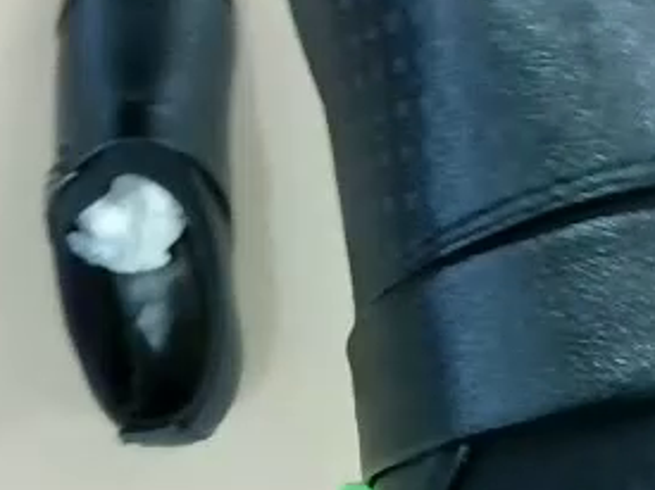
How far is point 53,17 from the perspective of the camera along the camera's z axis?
415 mm

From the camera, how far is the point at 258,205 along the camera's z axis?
0.420 m

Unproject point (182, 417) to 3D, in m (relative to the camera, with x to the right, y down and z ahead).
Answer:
(-0.058, 0.067, 0.332)

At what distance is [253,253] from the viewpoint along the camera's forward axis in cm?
42.1

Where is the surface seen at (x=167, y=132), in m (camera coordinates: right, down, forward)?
(-0.064, -0.045, 0.338)

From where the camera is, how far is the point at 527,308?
0.091 m

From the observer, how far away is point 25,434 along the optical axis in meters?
0.431

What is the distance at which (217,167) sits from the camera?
1.172ft

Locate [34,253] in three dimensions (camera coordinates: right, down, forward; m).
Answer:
(-0.150, 0.003, 0.424)

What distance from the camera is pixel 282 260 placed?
0.421 metres

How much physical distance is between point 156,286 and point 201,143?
0.061 metres

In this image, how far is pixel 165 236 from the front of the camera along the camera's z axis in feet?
1.101

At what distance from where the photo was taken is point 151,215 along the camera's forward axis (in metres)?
0.335
